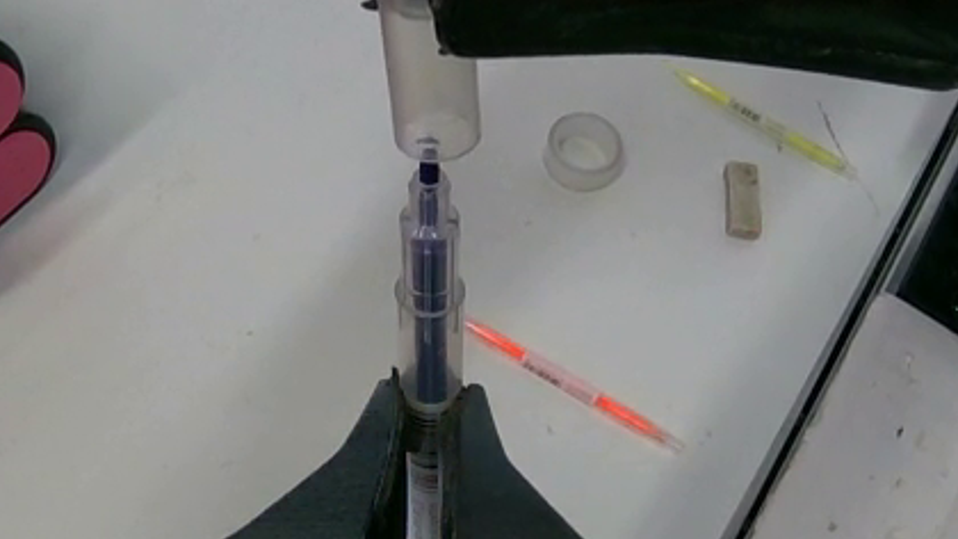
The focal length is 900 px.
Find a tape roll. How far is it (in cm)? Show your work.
Location: (587, 151)
Opposite edges: (546, 151), (623, 151)
Apparent size = 623 − 546 = 77 px
Real size ≈ 5.3 cm
Distance from the camera = focal length × real size / apparent size = 900 × 5.3 / 77 = 61.9 cm
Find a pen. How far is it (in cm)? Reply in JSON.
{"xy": [423, 314], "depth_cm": 12.1}
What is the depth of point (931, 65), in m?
0.114
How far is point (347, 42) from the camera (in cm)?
62.3
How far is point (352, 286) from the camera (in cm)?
53.4
